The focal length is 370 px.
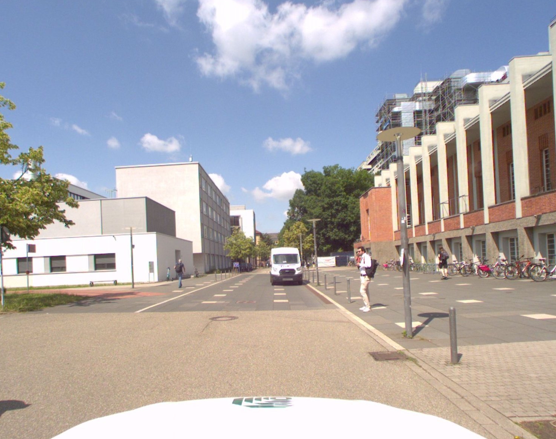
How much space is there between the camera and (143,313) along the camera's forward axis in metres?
10.7

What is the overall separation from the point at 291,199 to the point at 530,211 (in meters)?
60.7

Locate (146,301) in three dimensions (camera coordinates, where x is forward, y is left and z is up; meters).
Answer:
(14.24, 5.37, -3.28)

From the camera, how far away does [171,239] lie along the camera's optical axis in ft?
122

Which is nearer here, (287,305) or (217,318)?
(217,318)

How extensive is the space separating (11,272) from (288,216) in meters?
55.0

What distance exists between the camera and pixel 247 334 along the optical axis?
7.34 metres

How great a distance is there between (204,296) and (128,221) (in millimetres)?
21838

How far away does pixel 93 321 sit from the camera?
9285 mm

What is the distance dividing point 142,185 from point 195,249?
1188 centimetres

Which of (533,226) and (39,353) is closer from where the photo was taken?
(39,353)

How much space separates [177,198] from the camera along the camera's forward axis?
52.0m

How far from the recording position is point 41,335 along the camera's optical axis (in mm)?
7533

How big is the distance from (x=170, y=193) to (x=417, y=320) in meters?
48.1

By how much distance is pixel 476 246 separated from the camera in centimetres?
2544

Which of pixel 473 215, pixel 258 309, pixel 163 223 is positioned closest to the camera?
pixel 258 309

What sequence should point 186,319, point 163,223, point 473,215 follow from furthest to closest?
1. point 163,223
2. point 473,215
3. point 186,319

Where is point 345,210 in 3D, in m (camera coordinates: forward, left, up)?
(69.43, -12.21, 1.50)

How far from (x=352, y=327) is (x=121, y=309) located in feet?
26.4

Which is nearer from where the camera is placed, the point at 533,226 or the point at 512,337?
the point at 512,337

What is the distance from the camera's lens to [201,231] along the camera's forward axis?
170 ft

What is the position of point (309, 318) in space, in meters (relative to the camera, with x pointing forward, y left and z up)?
(9.33, -0.79, -2.56)

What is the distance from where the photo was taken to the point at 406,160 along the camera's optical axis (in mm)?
6830
